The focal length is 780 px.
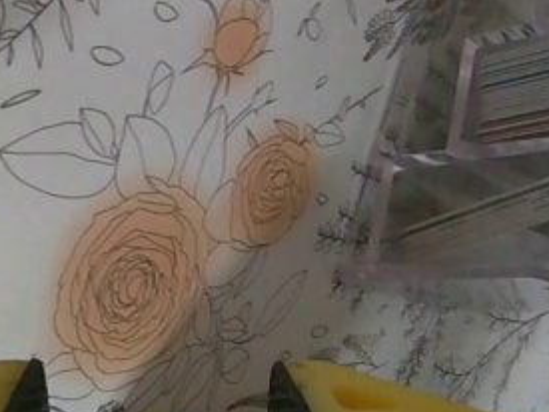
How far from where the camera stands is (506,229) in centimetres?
21.2

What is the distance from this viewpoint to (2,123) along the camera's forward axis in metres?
0.123

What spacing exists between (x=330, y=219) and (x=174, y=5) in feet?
0.257

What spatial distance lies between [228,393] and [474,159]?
0.085 metres

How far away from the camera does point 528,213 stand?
0.208 metres

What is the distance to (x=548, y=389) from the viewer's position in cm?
35.7

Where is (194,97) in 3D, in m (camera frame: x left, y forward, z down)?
(0.016, 0.155, -0.022)

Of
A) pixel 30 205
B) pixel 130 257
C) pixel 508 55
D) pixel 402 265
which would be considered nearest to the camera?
pixel 30 205

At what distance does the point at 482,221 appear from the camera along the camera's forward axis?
214 mm

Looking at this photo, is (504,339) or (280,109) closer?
(280,109)

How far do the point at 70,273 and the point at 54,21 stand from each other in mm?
47

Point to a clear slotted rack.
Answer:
(498, 171)

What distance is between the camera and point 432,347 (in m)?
0.265

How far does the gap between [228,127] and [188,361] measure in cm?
5.2

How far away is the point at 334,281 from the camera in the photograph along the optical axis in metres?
0.212

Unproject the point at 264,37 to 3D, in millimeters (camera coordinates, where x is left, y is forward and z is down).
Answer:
(2, 167, -36)

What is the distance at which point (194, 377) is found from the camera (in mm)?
179

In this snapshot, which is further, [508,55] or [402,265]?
[402,265]
